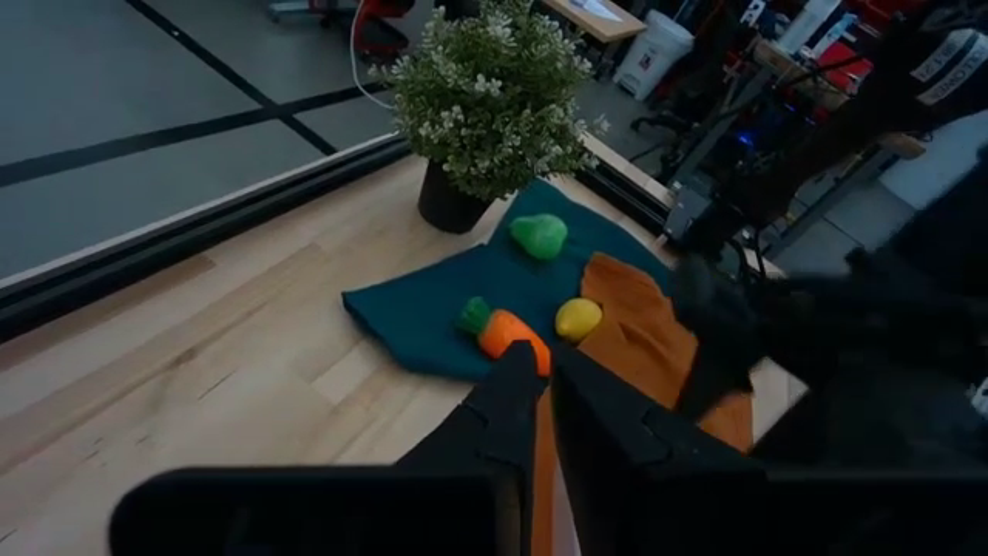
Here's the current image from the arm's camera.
Query: What's the minimum gripper opening that fits around the green ball?
(a) 5.9 cm (b) 11.7 cm
Result: a
Query: Tell me how far into the scene the dark green cloth sits, measured from the camera.
(a) 61.0 cm (b) 18.4 cm (c) 40.9 cm (d) 27.4 cm
Result: c
